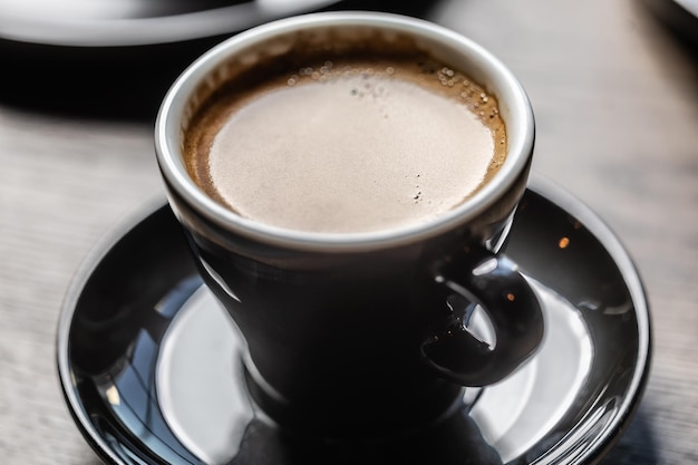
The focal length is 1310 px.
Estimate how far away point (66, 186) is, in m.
0.333
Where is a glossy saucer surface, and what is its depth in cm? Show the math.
Location: (210, 414)
Opposite edges: (58, 365), (647, 351)
Size in the image = sqrt((647 - 58)**2 + (365 - 351)**2) = 589 px
Real size ~ 12.0 cm
Distance from the camera = focal length * real size / size in the image = 1310 * 12.0 / 589 = 26.7 cm
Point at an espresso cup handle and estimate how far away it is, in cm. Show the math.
Location: (502, 315)
Opposite edges: (472, 385), (497, 255)
Size in the image = sqrt((497 - 472)**2 + (385 - 255)**2) = 132 px
Real size ~ 2.4 cm
Distance from the camera = focal length * real size / size in the image = 1310 * 2.4 / 132 = 23.8 cm
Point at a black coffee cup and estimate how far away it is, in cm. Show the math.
Location: (362, 283)
Opposite edges: (239, 36), (443, 414)
Size in the image = sqrt((443 - 239)**2 + (414 - 36)**2) = 430 px
Real size ~ 8.0 cm
Distance from the camera = focal length * real size / size in the image = 1310 * 8.0 / 430 = 24.4 cm
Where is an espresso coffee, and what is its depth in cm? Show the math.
Location: (347, 139)
Opposite edges: (184, 151), (505, 133)
Size in the image = sqrt((505 - 184)**2 + (151 - 133)**2) = 322 px
Real size ~ 6.8 cm
Distance from the camera = focal length * real size / size in the image = 1310 * 6.8 / 322 = 27.7 cm
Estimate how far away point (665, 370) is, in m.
0.279
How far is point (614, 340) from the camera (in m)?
0.267
